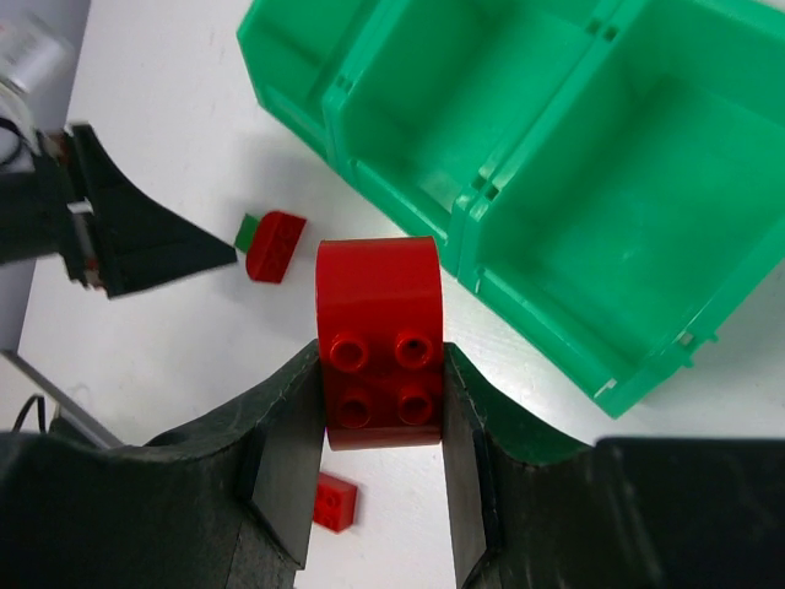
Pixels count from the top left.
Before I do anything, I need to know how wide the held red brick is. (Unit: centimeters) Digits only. 3.3
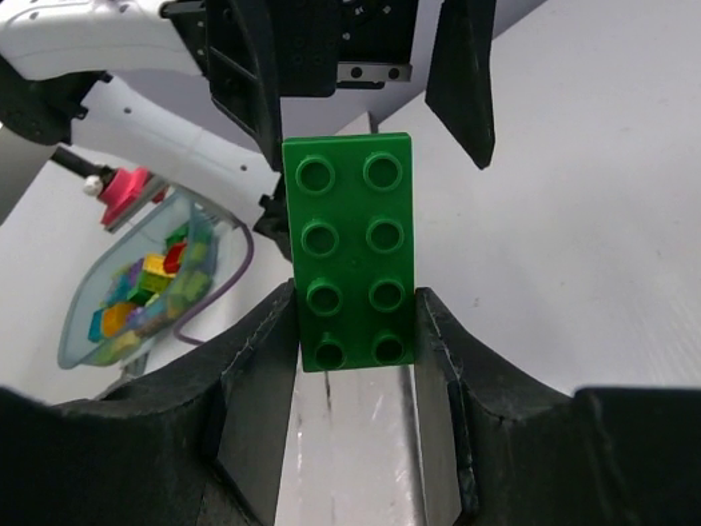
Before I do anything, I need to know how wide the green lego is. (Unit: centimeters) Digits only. 3.0
